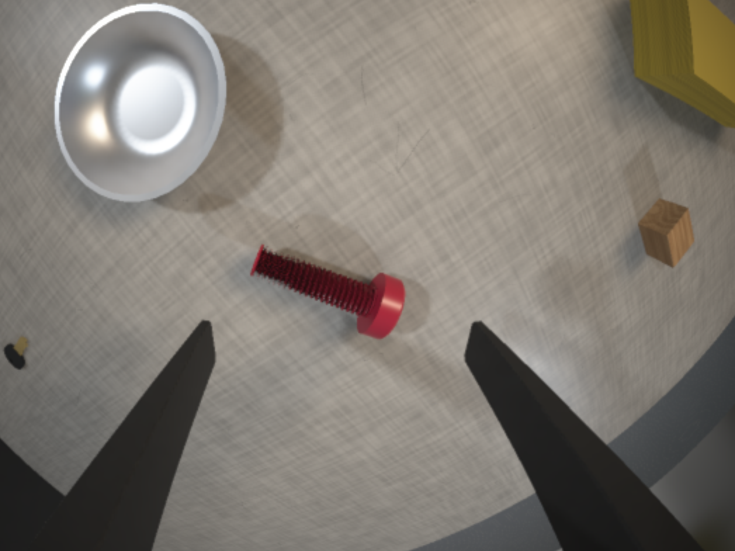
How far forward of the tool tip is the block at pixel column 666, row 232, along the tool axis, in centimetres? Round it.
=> 3 cm from the fingertips.
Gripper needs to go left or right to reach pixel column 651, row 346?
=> Easy: right.
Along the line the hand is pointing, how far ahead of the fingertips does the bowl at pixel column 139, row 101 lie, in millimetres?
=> 59 mm in the pointing direction.
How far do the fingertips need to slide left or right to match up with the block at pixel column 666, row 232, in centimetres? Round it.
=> That's 20 cm right.
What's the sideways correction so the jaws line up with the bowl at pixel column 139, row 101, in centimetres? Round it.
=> I'd say 9 cm left.
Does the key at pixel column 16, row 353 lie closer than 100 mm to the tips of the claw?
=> Nope
